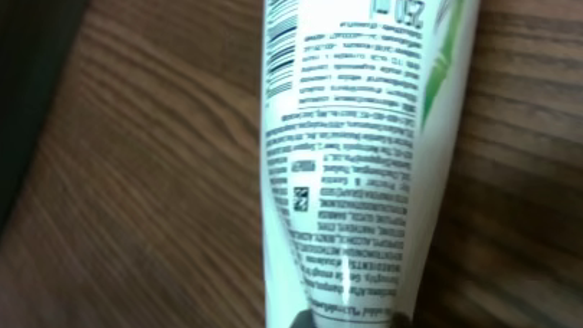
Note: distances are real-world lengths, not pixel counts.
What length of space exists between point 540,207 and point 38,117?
0.241 metres

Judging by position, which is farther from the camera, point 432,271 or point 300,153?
point 432,271

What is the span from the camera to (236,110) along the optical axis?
0.171m

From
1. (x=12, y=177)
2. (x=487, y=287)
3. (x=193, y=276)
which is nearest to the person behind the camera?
(x=487, y=287)

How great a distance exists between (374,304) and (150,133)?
5.63 inches

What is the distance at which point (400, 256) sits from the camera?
0.083 meters

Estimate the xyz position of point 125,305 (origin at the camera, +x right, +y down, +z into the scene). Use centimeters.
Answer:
(-6.2, 5.4, 18.5)

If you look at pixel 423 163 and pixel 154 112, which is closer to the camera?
pixel 423 163

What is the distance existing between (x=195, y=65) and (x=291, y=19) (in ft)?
0.344

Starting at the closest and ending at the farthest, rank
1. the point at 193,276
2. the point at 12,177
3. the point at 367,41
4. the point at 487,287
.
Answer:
the point at 367,41
the point at 487,287
the point at 193,276
the point at 12,177

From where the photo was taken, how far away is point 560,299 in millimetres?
97

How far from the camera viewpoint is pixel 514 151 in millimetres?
110

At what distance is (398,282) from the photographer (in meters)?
0.082

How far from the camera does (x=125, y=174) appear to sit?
0.202 m

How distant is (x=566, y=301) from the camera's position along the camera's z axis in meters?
0.096

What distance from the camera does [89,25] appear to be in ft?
0.811

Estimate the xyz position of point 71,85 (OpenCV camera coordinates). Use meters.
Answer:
(-0.107, -0.039, 0.245)

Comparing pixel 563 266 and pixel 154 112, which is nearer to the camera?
pixel 563 266

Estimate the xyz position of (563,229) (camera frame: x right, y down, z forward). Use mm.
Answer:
(62, 15, 99)

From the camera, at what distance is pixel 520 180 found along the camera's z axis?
0.107 m

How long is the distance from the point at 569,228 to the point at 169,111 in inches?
5.94

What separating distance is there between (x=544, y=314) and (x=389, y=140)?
57 mm
